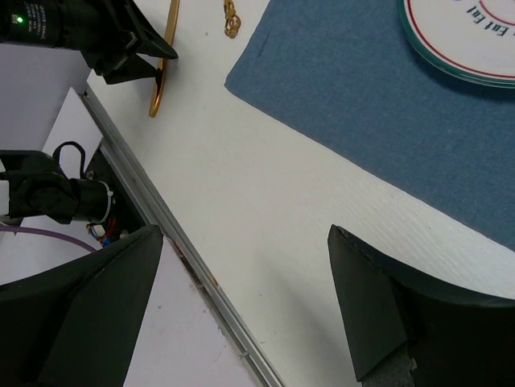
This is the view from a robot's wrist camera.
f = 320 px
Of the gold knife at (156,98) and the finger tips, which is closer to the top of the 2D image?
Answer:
the gold knife at (156,98)
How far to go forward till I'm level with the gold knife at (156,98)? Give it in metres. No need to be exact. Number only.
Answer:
0.33
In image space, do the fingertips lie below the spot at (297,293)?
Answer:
no
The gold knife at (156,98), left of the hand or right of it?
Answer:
left
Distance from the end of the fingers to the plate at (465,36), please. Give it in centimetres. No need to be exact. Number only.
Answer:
24
